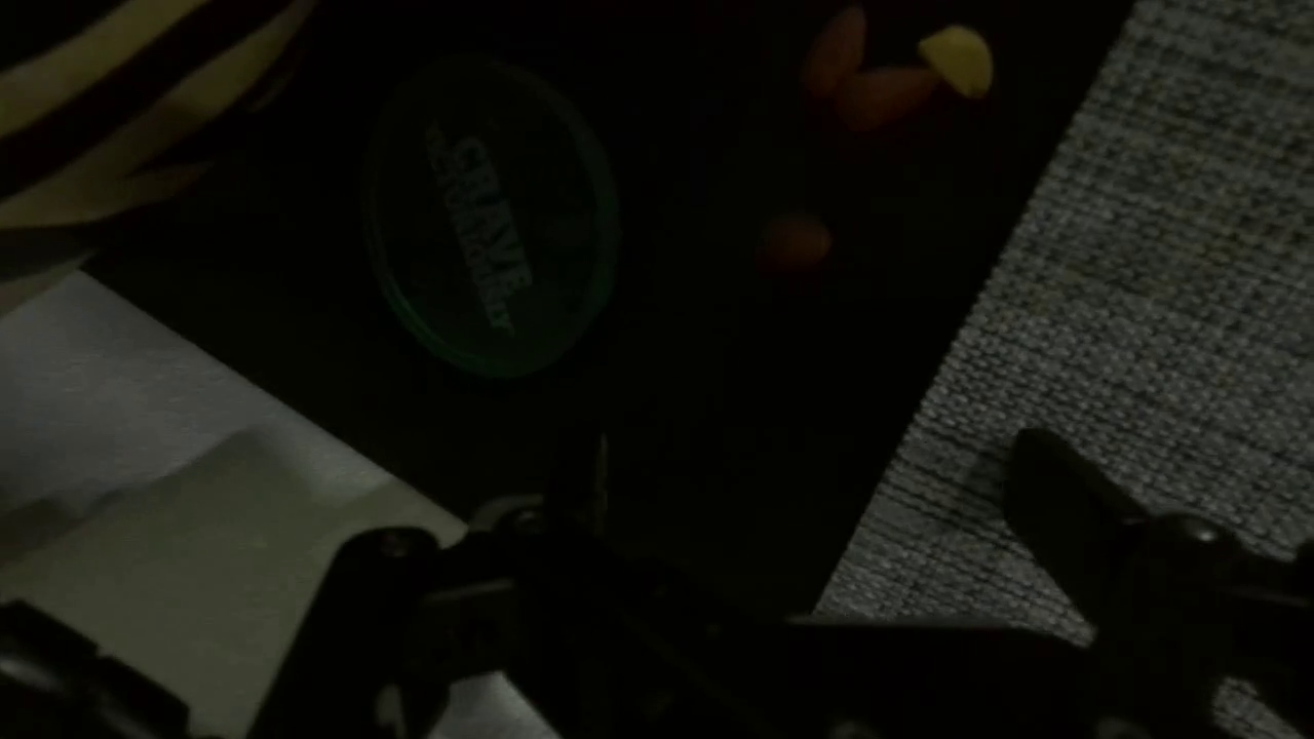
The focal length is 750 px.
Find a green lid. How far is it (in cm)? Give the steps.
Location: (490, 191)
Edge pixels: (492, 61), (492, 376)
Apparent size = 376 - 61 = 315 px
Physical size ≈ 9.1 cm
Distance = focal length × physical size / apparent size = 750 × 9.1 / 315 = 21.7 cm
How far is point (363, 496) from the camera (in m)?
0.26
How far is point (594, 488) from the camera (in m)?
0.13
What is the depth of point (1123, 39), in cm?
14.2
